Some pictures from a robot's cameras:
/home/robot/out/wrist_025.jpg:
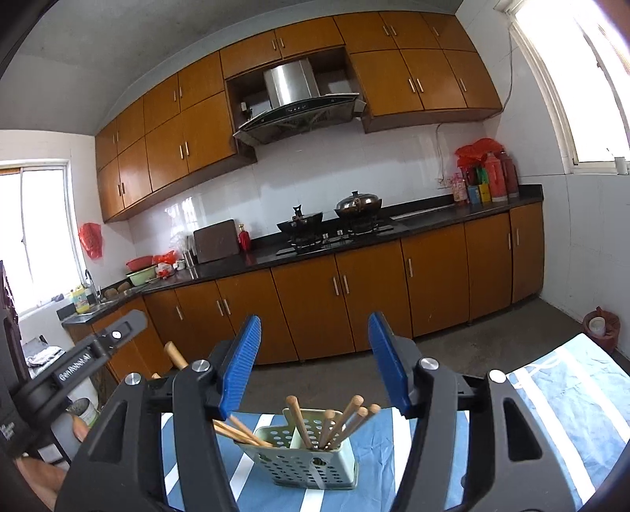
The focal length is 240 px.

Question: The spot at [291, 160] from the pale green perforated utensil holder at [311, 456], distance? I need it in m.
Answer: Roughly 1.91 m.

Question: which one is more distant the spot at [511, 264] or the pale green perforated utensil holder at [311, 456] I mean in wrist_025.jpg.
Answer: The spot at [511, 264].

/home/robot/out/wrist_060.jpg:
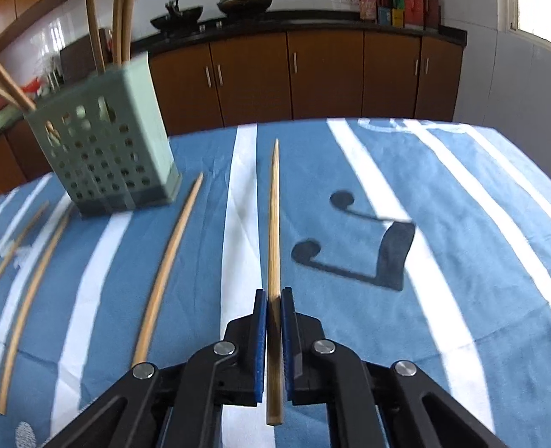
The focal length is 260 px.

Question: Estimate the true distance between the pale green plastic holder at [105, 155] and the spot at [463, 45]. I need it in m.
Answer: Roughly 1.95 m.

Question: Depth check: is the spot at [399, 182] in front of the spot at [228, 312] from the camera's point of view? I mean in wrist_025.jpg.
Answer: No.

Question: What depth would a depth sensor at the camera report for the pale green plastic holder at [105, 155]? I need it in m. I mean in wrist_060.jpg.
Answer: Roughly 0.20 m.

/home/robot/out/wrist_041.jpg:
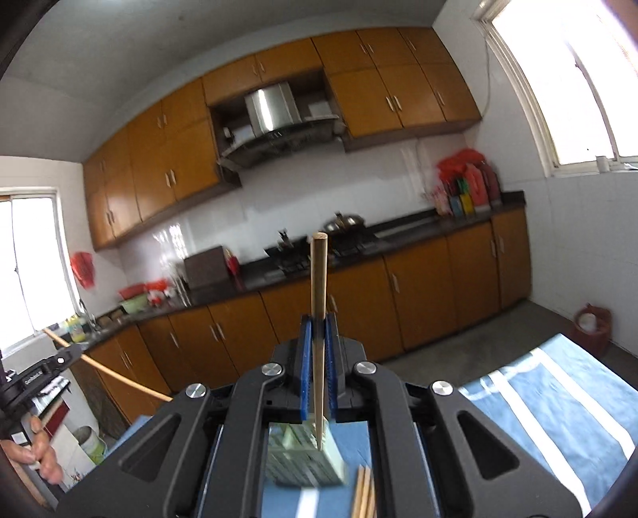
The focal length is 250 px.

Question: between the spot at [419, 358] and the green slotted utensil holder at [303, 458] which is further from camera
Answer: The spot at [419, 358].

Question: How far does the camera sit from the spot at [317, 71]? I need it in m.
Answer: Roughly 1.44 m.

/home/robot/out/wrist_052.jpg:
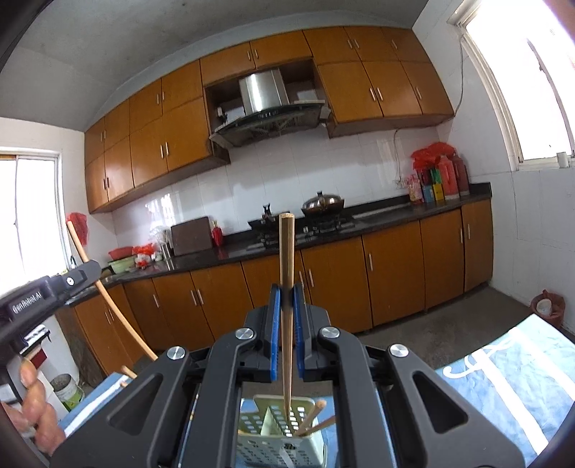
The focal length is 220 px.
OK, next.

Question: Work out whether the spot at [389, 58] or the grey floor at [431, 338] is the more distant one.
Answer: The spot at [389, 58].

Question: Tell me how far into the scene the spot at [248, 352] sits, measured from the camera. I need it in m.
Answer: Roughly 0.07 m.

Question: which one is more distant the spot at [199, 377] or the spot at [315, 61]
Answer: The spot at [315, 61].

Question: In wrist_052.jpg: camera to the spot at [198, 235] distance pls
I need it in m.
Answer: Roughly 1.91 m.

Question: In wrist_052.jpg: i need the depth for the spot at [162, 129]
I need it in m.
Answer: Roughly 1.49 m.

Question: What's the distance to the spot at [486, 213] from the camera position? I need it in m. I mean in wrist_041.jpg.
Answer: Roughly 1.38 m.

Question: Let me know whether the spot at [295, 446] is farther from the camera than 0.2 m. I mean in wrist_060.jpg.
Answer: No.

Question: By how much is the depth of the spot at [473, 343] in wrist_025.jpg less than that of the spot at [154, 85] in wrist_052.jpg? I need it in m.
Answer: 0.21 m.

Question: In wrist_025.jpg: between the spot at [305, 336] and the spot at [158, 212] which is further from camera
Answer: The spot at [158, 212].

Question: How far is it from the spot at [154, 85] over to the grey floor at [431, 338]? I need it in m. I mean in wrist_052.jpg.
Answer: Roughly 3.00 m.

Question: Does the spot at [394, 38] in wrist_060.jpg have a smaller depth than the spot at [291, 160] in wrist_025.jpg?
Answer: Yes.

